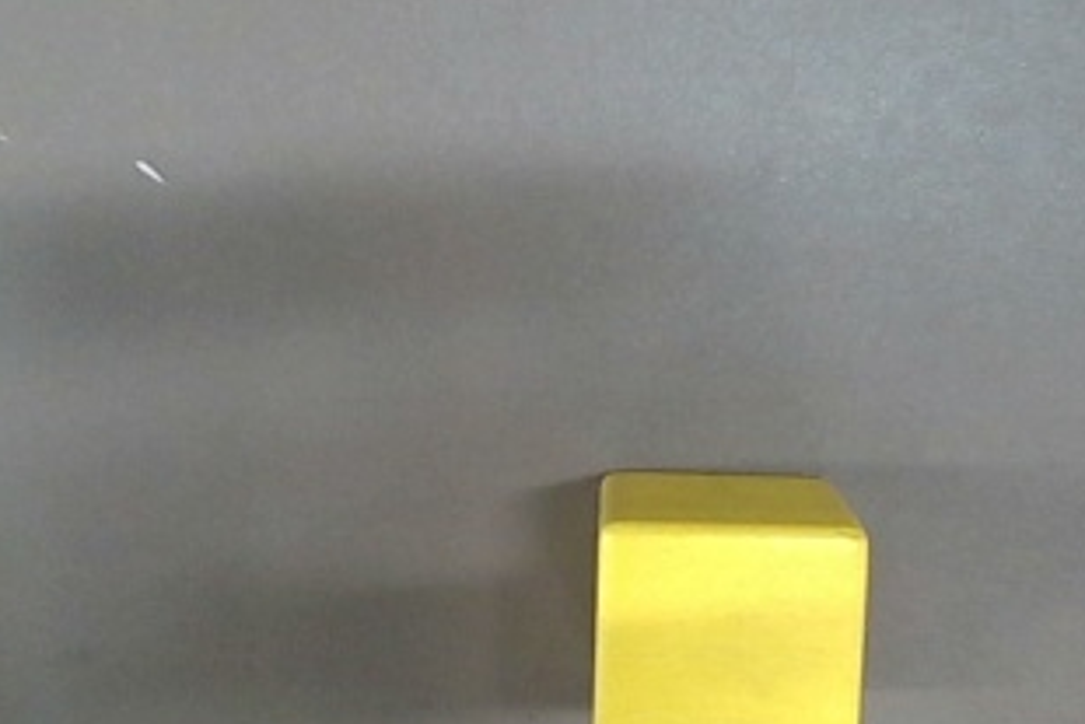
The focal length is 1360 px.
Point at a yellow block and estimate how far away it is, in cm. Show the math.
Pixel: (733, 575)
Edges: (596, 622), (862, 630)
Apparent size = sqrt((862 - 596)^2 + (630 - 622)^2) = 266 px
True size ≈ 4.9 cm
Distance from the camera = focal length * true size / apparent size = 1360 * 4.9 / 266 = 25.1 cm
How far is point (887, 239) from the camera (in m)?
0.289
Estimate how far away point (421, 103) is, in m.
0.285
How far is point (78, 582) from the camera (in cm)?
30.0
